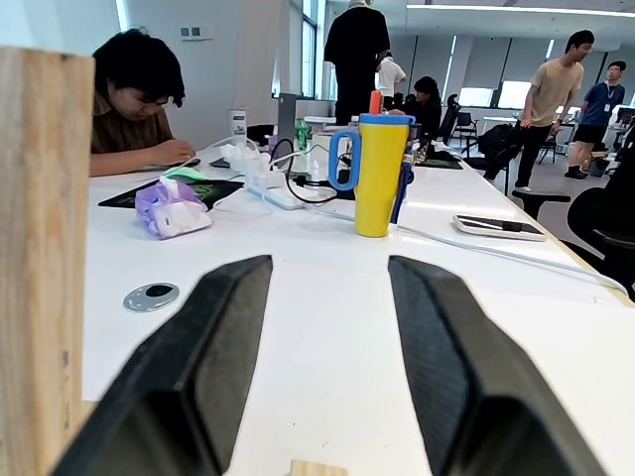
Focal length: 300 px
Calculate the distance from the spot at (168, 163) to the spot at (295, 269). Answer in cm. Answer in a sentence. Answer: The actual distance between the spot at (168, 163) and the spot at (295, 269) is close to 75.0 centimetres.
Calculate the distance from the spot at (600, 438) to the spot at (246, 228). Answer in cm. Answer in a sentence. Answer: The actual distance between the spot at (600, 438) and the spot at (246, 228) is close to 51.0 centimetres.
Calculate the distance from the spot at (368, 166) to the spot at (331, 141). Answer in cm. Answer in a sentence. Answer: The actual distance between the spot at (368, 166) and the spot at (331, 141) is close to 7.4 centimetres.
